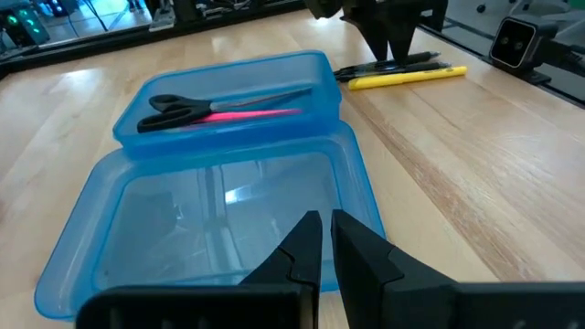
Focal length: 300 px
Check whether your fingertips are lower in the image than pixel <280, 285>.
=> nope
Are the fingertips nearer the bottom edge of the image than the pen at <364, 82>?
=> yep
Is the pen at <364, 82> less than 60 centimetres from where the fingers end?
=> yep
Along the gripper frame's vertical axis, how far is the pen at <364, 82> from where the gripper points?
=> up 3.1 centimetres
